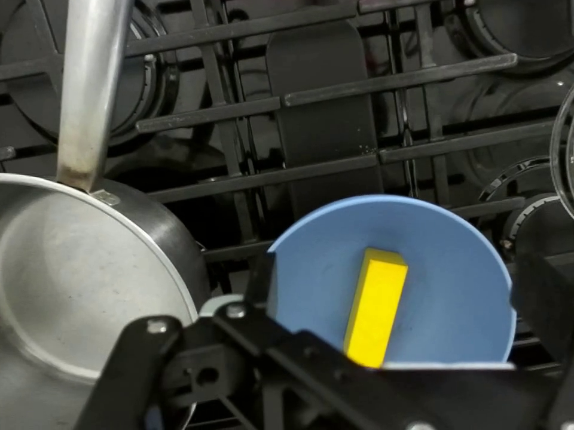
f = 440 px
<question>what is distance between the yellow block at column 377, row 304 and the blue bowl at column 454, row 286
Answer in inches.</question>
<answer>2.2in</answer>
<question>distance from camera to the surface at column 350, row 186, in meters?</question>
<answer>0.321m</answer>
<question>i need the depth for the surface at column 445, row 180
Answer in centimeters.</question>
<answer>31.5cm</answer>
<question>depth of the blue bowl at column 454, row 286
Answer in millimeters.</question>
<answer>299mm</answer>
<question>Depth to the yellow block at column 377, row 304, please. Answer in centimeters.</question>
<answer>30.0cm</answer>
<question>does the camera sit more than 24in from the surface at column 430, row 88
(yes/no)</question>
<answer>no</answer>
